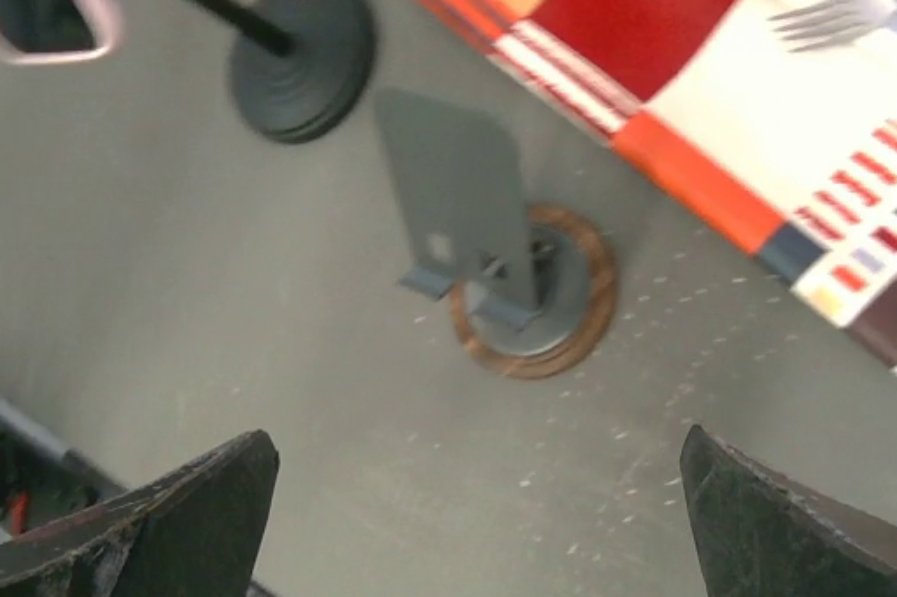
> I want to know the distance between the gripper fingertips and the phone. Reply in plain English.
Distance is 0.291 metres.
> Along the tool's pointing axis, how far past the tip is the black stand located at (303, 55)? Reply in plain English.
It's 0.339 metres.
> Need depth of the fork from the camera. Reply in plain English.
The depth is 0.319 metres.
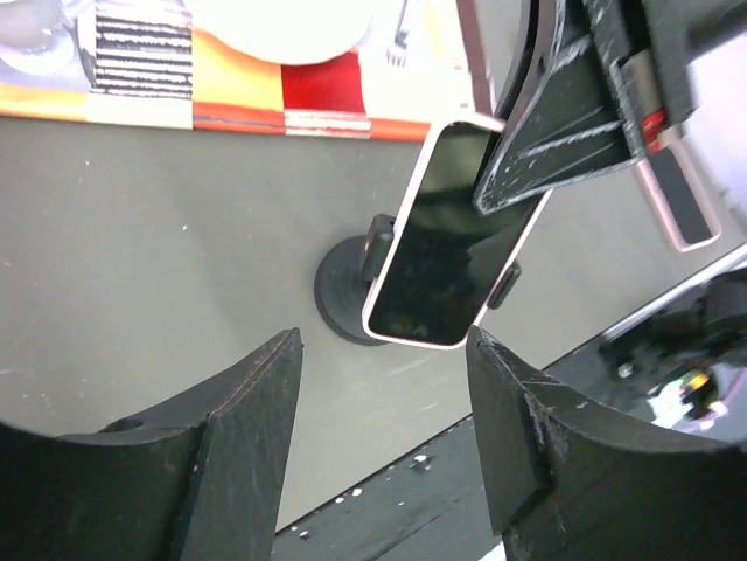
> I want to know the distance between the gripper fingertips and the phone located at (449, 256). Reply in plain English.
Distance is 0.118 metres.
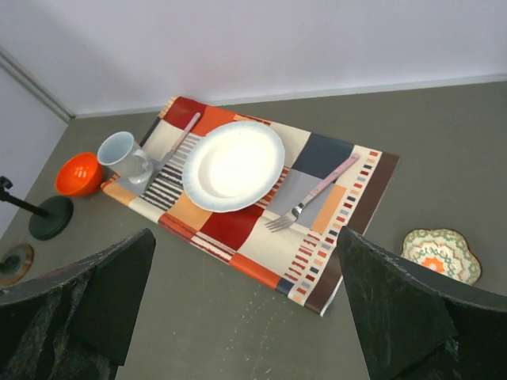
> I want to know the distance between the gripper fingertips and the fork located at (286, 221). Reply in plain English.
Distance is 0.402 metres.
